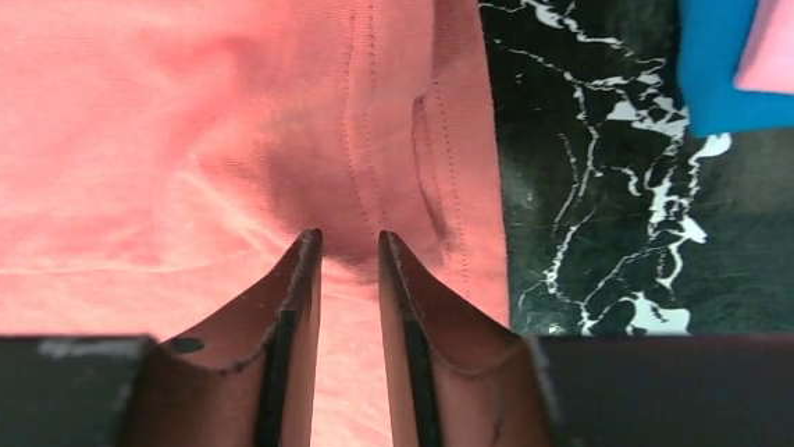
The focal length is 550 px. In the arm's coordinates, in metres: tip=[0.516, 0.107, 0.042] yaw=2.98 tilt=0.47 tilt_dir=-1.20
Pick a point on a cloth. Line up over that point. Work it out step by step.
Cloth: pixel (189, 60)
Where the gripper would land: (360, 216)
Gap right in the image ≈ -0.052 m
Gap up in the image ≈ 0.042 m
Image right, in the arm's axes = (cos(yaw), sin(yaw)) = (cos(2.98), sin(2.98)) = (-0.987, 0.161)
Image up, in the arm's axes = (-sin(yaw), cos(yaw)) = (-0.161, -0.987)
Move = gap right · image right + gap up · image up = -0.052 · (-0.987, 0.161) + 0.042 · (-0.161, -0.987) = (0.045, -0.050) m
Goal = tip + move = (0.516, 0.107) + (0.045, -0.050) = (0.561, 0.057) m
Distance to move = √(0.045² + (-0.050)²) = 0.067 m
Lined up before the move (within 0.02 m)? 0.067 ≥ 0.02, so no
